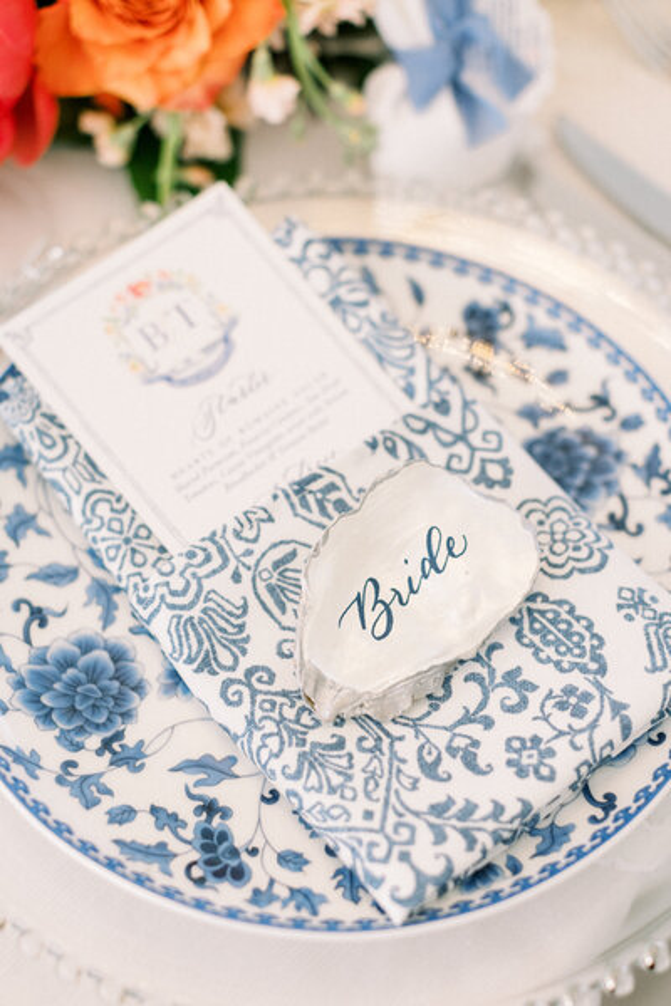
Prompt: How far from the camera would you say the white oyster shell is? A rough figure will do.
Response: 17 inches.

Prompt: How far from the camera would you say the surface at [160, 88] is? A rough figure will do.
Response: 19 inches.

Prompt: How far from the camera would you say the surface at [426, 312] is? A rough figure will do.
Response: 20 inches.

